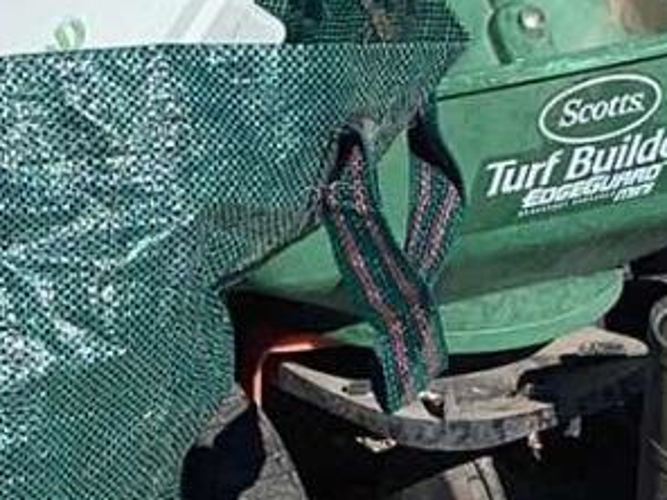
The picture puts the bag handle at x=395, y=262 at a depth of 1.53m.
